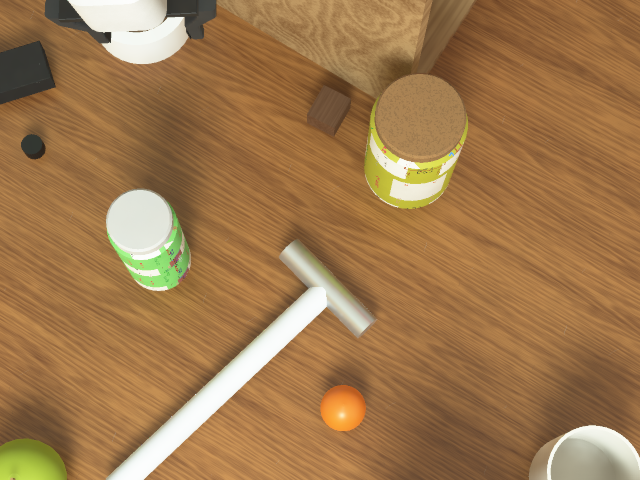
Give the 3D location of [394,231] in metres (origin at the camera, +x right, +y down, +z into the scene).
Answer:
(0.074, -0.008, 1.196)

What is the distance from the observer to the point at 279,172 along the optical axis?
121.1cm

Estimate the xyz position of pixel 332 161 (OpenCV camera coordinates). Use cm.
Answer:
(1.3, -7.9, 121.4)

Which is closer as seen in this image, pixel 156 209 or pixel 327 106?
pixel 156 209

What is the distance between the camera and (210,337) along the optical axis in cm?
116.8

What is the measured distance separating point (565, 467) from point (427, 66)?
41.9cm

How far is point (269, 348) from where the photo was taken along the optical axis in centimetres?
114.1

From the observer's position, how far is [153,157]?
1214mm

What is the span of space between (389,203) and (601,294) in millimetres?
226

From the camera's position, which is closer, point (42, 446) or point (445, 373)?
point (42, 446)

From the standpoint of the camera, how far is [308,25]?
116.4cm

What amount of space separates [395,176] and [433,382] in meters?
0.21

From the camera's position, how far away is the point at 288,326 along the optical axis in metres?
1.15

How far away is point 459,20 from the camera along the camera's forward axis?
1.24 m

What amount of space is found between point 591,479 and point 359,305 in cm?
27.2

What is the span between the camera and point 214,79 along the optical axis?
123.6cm
